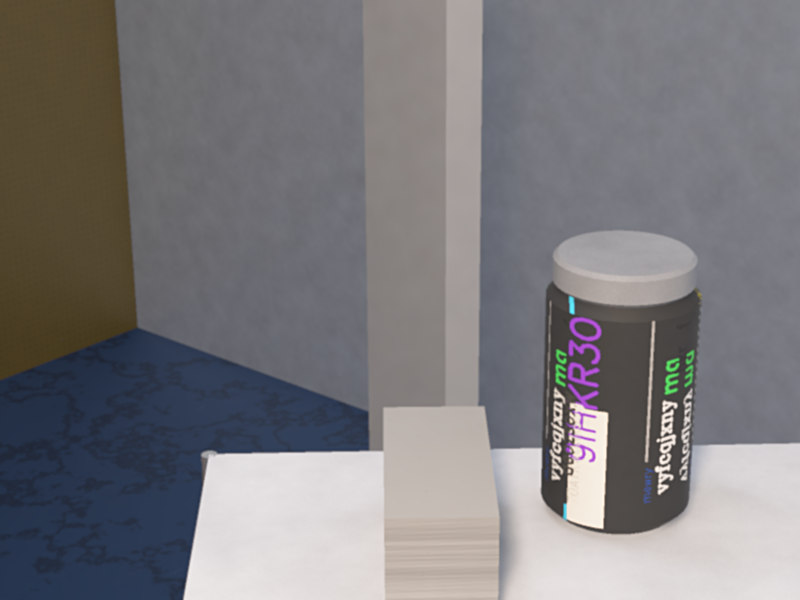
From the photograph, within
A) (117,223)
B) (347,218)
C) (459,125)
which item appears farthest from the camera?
(117,223)

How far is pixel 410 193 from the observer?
208.4 centimetres

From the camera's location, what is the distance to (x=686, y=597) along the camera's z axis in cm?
73.3

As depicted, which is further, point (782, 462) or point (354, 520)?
point (782, 462)

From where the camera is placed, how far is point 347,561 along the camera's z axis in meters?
0.764

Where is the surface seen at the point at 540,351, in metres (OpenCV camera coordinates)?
(0.317, 0.116, 3.793)

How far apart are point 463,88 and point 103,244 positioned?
9.059ft

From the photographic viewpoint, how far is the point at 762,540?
77.9 cm

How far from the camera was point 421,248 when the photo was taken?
2.085 meters

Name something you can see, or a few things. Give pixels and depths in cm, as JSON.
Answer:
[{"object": "jar", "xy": [620, 381], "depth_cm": 75.0}]

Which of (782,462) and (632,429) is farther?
(782,462)

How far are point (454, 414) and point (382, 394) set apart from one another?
1.470m

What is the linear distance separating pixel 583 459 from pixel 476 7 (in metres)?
1.244

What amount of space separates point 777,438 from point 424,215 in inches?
63.45

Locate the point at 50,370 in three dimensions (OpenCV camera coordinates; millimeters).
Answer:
(-932, 188, 4477)

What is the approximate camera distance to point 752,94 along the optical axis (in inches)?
128.01

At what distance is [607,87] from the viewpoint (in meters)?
3.469

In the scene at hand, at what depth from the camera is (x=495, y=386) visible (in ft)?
12.843
